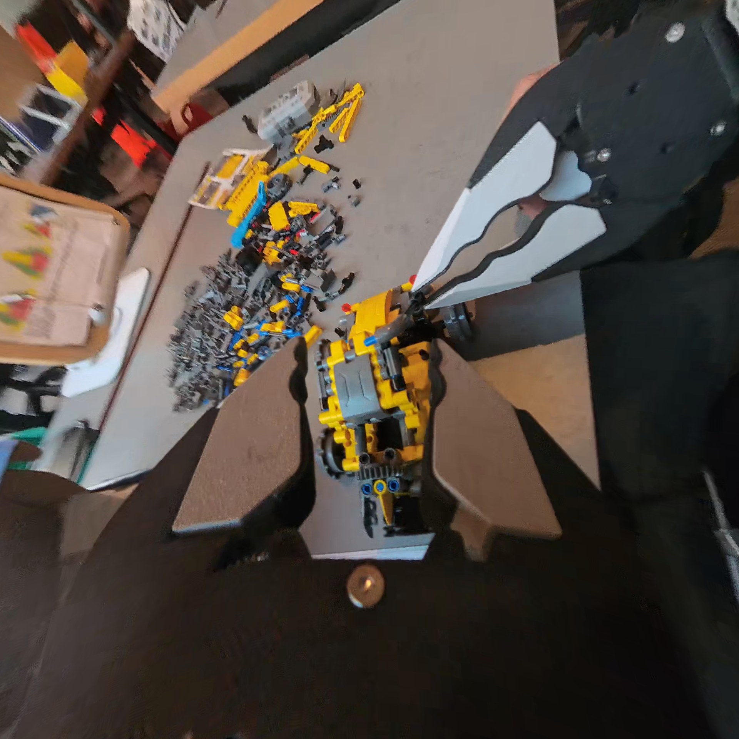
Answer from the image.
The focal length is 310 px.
Q: what depth is the grey table at <420, 120> at
A: 36.2 centimetres.
Q: What's the camera's distance to the surface at <713, 149>?
A: 13.8 centimetres.
Q: Tell me how far it is between the surface at <246, 61> and the dark wheel at <460, 320>.
A: 74.2 centimetres.
Q: Give me the range from the camera to the dark wheel at <460, 320>.
A: 21.7 centimetres.
Q: distance from camera to the surface at <64, 335>?
A: 38.1 centimetres.
